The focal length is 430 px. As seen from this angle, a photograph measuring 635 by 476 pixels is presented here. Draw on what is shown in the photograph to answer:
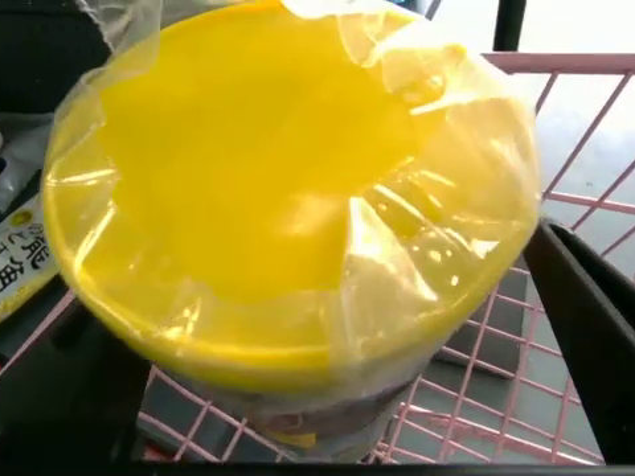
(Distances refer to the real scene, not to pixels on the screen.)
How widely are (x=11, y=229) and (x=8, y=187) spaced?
0.314 feet

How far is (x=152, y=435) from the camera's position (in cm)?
33.7

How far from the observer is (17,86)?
22.22 inches

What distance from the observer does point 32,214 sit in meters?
0.483

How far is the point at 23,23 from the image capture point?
472 millimetres

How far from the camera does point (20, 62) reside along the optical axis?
52.4 centimetres

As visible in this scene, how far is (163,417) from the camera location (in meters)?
0.346

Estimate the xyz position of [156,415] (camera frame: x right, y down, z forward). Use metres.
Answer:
(-0.129, 0.143, 0.349)

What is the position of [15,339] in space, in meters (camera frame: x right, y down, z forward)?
(-0.291, 0.098, 0.417)

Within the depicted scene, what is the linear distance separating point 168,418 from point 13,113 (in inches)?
20.29

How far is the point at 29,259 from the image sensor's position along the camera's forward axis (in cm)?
44.2

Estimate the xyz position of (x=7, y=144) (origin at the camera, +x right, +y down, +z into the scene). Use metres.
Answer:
(-0.390, -0.117, 0.544)

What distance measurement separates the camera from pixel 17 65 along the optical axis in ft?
1.741

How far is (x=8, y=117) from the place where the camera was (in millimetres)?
583
